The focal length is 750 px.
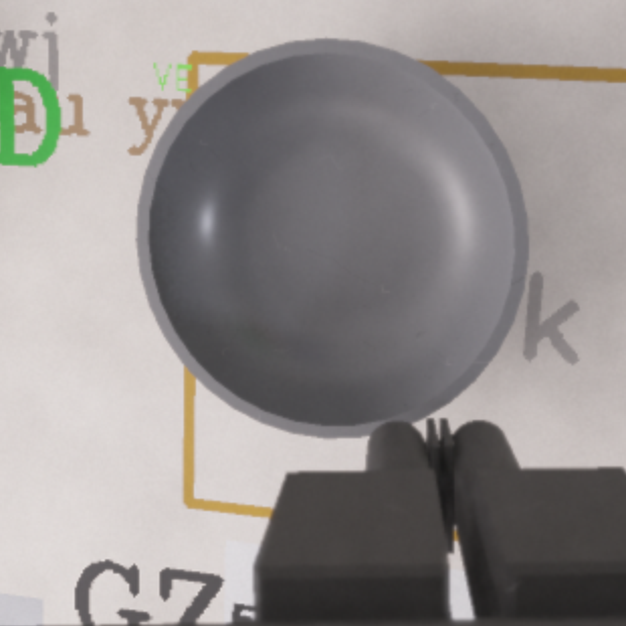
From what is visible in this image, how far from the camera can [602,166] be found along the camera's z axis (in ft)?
0.544

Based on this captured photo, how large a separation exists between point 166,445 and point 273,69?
0.341 ft

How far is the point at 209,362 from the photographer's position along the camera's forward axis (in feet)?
0.579

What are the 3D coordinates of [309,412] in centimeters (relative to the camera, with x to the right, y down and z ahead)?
(-0.1, 2.3, 17.5)

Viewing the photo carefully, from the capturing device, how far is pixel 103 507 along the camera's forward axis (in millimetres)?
217

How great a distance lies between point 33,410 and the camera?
0.709 ft

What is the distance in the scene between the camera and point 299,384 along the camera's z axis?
181 millimetres

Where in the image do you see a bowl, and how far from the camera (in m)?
(332, 237), 0.181 m

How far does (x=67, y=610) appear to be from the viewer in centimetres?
22.6

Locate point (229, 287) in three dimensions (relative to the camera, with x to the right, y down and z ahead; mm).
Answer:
(-20, -6, 186)

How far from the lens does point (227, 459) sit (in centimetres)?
20.4

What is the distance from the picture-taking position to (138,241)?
0.172 meters

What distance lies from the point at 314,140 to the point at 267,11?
33 millimetres
